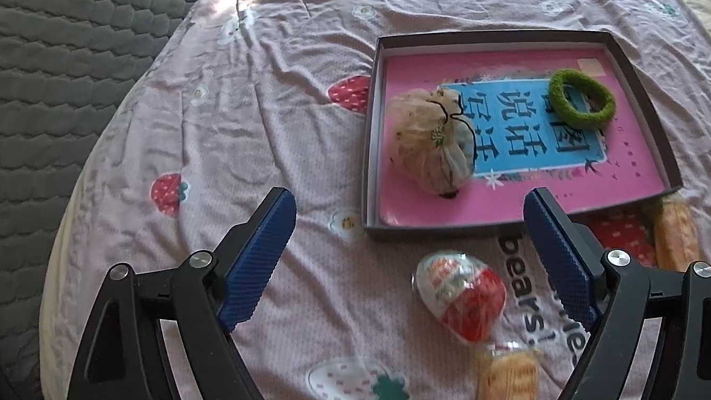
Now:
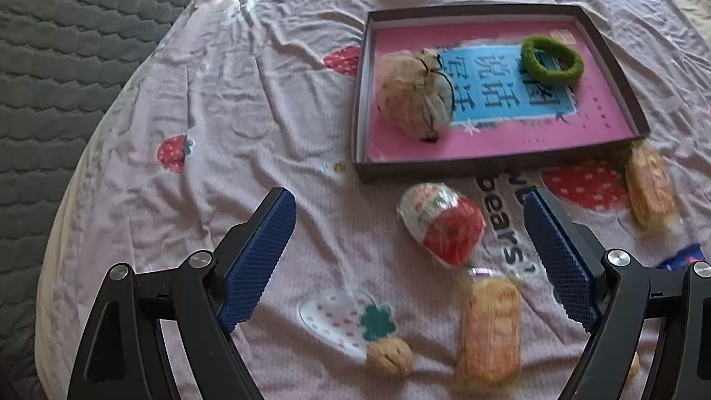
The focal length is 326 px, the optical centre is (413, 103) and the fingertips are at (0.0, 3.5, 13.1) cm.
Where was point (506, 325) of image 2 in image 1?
out of view
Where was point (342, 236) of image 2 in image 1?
[352, 301]
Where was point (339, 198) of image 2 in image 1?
[348, 259]
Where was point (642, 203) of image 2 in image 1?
[669, 265]
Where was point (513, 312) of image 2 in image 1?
[531, 387]
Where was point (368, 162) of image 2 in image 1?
[380, 225]
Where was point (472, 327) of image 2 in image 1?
out of view
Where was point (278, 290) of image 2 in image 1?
[285, 356]
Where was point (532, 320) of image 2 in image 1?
[549, 388]
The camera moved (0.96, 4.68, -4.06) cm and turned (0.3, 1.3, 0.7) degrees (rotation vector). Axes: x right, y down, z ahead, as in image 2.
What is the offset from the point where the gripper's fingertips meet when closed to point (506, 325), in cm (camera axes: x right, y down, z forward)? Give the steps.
Match in image 1: out of view, so can't triangulate
Depth by eye ≈ 18.4 cm
Right of the camera ≈ 6.6 cm
Down from the camera ≈ 15.7 cm
From the fingertips = (right, down, depth) − fingertips = (6.6, 15.7, 18.4) − (0.0, 3.5, 13.1) = (6.6, 12.2, 5.3) cm
Between the fingers? no
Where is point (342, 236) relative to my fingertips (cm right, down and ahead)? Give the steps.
Match in image 1: (352, 301)
Lens distortion: too large to triangulate
Depth by eye ≈ 26.5 cm
Right of the camera ≈ -6.2 cm
Down from the camera ≈ 11.7 cm
From the fingertips = (right, down, depth) − fingertips = (-6.2, 11.7, 26.5) − (0.0, 3.5, 13.1) = (-6.2, 8.2, 13.4) cm
Between the fingers? no
